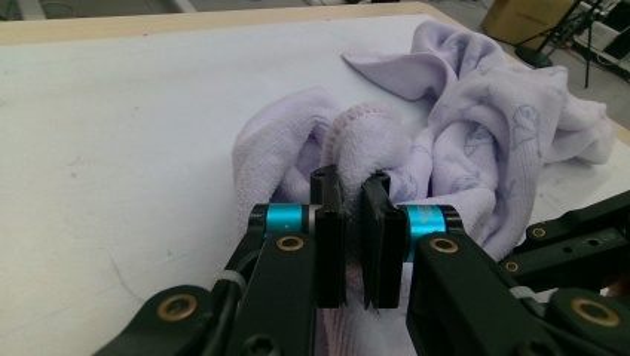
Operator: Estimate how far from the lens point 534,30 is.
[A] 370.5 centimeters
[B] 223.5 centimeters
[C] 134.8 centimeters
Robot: B
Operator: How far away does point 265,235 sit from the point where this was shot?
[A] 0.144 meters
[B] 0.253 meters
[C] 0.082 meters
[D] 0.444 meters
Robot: C
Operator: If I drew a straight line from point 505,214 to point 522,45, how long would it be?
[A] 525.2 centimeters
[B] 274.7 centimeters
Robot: B
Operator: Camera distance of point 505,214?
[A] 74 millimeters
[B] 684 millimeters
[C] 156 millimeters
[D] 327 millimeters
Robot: C
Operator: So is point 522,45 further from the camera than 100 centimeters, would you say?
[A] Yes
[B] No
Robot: A
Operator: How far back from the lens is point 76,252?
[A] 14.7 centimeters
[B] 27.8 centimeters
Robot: A
